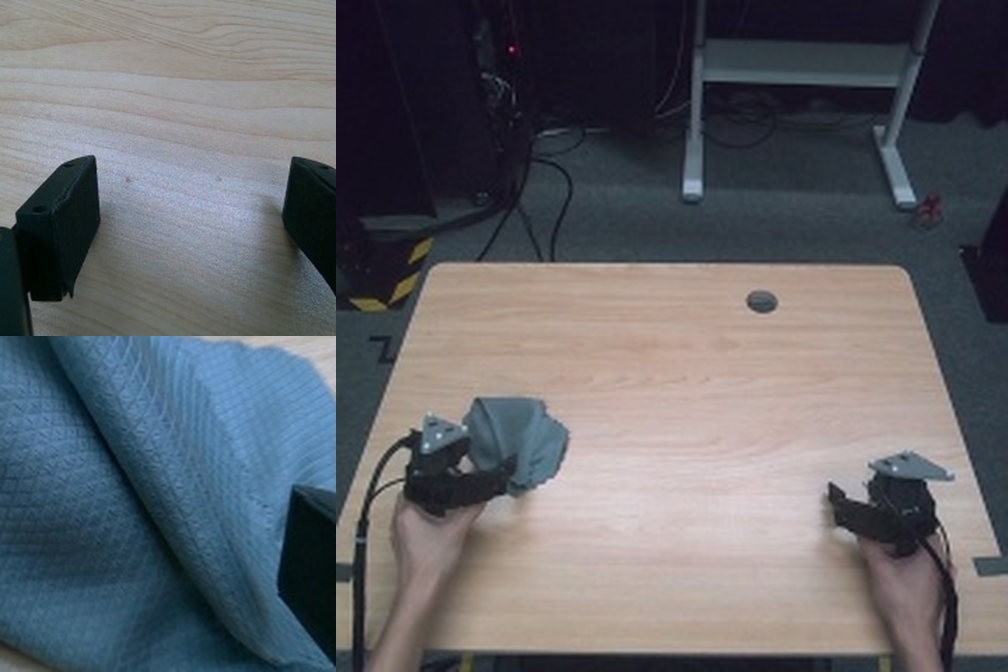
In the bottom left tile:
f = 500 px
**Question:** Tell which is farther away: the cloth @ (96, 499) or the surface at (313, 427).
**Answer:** That's the surface at (313, 427).

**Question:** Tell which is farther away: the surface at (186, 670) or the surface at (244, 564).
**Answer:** That's the surface at (186, 670).

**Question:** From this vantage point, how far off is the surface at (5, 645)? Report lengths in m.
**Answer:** I'd say 0.115 m.

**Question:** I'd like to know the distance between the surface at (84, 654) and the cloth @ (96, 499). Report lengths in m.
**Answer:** Approximately 0.035 m.

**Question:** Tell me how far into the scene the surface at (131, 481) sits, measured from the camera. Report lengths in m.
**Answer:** Close to 0.105 m.

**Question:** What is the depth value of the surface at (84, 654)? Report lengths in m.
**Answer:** About 0.111 m.

